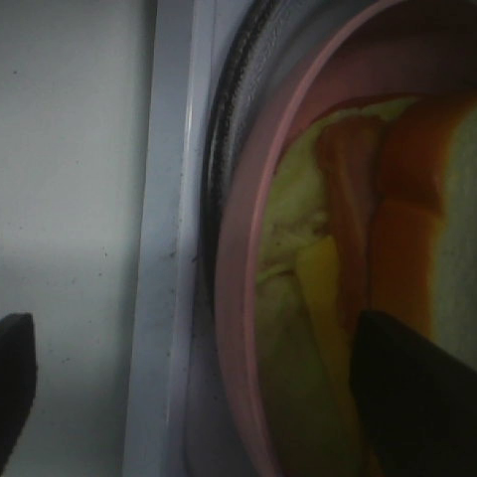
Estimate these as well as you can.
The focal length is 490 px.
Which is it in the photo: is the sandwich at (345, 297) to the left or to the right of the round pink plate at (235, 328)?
right
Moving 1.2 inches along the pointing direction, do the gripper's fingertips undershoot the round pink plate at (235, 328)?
no
